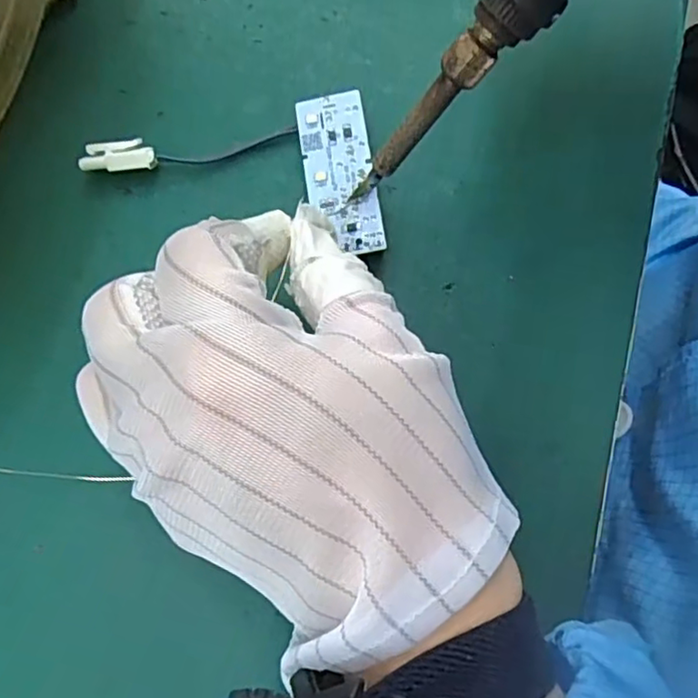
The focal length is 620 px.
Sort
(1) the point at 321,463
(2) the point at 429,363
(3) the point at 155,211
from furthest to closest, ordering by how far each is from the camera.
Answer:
(3) the point at 155,211 > (2) the point at 429,363 > (1) the point at 321,463

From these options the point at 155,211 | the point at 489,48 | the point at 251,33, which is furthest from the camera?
the point at 251,33

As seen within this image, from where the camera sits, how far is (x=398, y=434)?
0.445 ft

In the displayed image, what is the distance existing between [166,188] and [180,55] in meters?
0.061

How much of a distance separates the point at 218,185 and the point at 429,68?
9.5 centimetres

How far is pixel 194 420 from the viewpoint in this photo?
0.133m

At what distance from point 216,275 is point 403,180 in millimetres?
109

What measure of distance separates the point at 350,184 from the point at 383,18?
0.267 feet

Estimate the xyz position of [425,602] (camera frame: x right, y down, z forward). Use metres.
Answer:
(0.016, 0.053, 0.131)

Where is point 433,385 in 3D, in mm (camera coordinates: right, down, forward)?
(20, 9, 149)

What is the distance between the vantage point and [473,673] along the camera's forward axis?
0.131 m

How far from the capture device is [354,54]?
0.805 feet

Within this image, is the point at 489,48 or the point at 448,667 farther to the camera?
the point at 489,48

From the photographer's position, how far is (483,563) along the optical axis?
135 mm

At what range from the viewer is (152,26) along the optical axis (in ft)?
0.822

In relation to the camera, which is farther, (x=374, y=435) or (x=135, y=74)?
(x=135, y=74)

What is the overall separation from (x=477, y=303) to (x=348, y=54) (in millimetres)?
113

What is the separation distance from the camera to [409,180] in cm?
22.9

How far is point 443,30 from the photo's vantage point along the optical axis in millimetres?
250

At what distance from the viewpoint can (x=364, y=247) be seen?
0.696 feet

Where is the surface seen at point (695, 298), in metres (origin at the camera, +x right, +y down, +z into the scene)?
(0.133, -0.019, 0.239)

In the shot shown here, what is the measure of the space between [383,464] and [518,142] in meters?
0.159

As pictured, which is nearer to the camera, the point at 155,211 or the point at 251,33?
the point at 155,211
